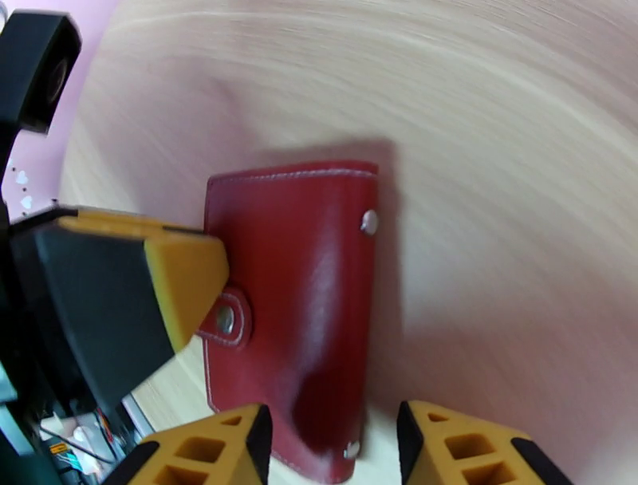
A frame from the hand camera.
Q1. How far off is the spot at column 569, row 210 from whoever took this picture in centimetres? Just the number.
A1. 6.8

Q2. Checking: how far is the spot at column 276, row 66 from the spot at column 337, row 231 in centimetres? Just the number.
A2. 7.6

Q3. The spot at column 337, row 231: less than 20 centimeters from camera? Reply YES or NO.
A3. YES.

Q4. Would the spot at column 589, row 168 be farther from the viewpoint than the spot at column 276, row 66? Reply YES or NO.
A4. NO.

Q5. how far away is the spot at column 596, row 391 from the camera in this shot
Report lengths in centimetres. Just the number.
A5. 6.3

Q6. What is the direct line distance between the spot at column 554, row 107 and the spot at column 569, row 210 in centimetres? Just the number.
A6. 2.8

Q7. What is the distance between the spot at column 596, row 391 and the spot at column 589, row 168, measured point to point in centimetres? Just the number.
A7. 6.1

